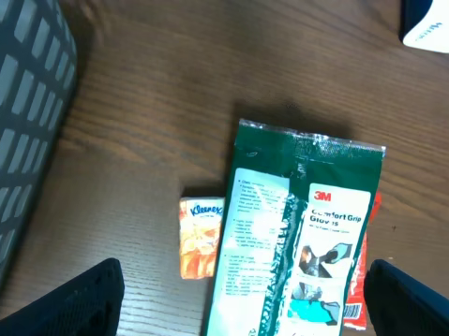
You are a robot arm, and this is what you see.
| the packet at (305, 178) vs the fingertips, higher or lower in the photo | Higher. |
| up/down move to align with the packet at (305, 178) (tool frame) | Down by 6 centimetres. |
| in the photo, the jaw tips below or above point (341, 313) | Above. |
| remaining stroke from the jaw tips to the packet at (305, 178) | 18 centimetres. |
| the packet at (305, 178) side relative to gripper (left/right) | Right. |
